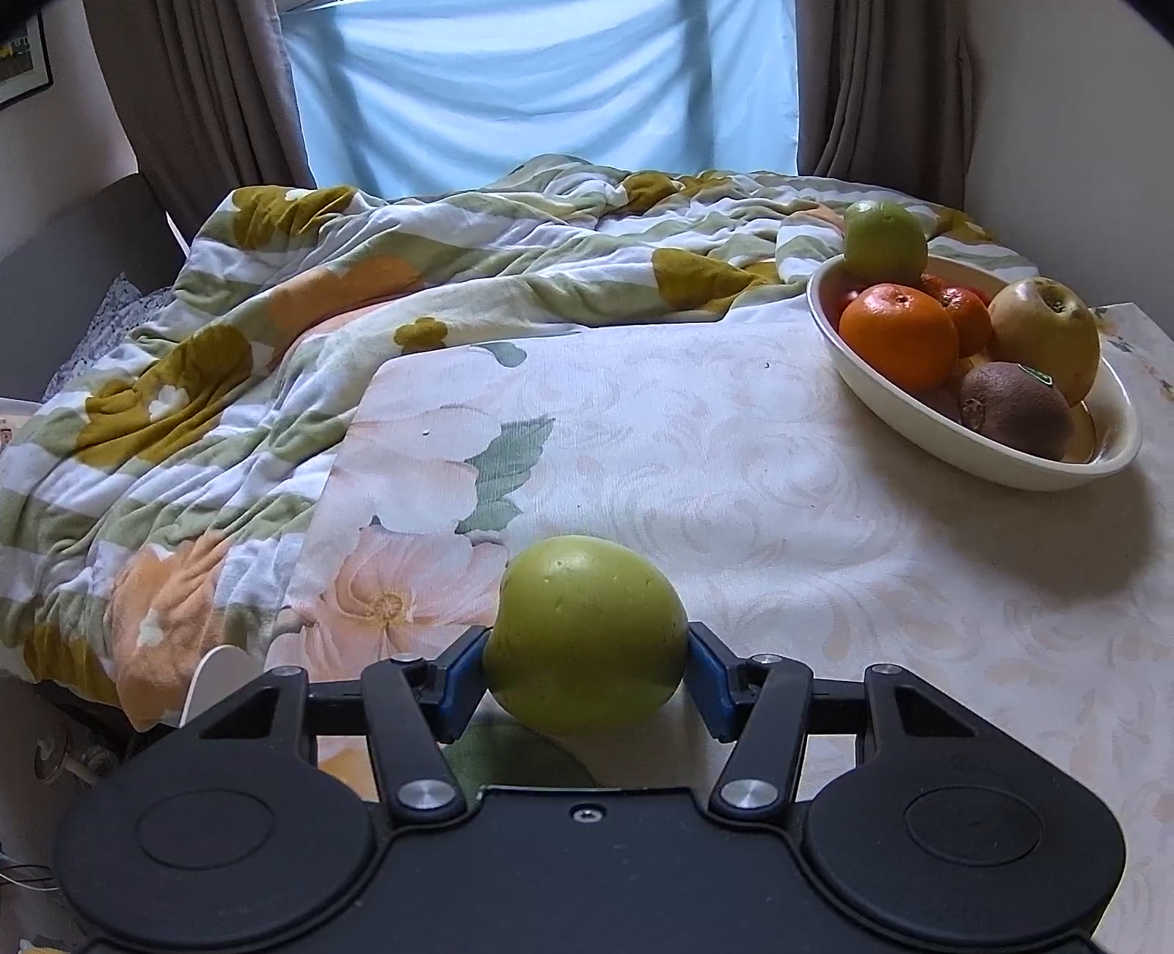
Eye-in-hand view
(1) Were the wrist camera rolled upside down about its lens axis, would the orange seen at (894, 326) show up to the left or right of the green apple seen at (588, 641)? Return JSON.
Solution: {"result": "left"}
(2) From the camera's view, which of the two is not the rightmost: the green apple or the orange seen at (894, 326)? Return JSON.
Solution: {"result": "the green apple"}
(3) If a depth image from this camera shows near things brighter, would the green apple appear brighter than the orange seen at (894, 326)? Return JSON.
Solution: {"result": "yes"}
(4) Would the orange seen at (894, 326) need a longer hook than the green apple to pull it in to the camera? Return JSON.
Solution: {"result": "yes"}
(5) Suppose another picture is butted against this photo's left edge. Is the kiwi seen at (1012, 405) nearer that shared border than the opposite edge? Return JSON.
Solution: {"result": "no"}
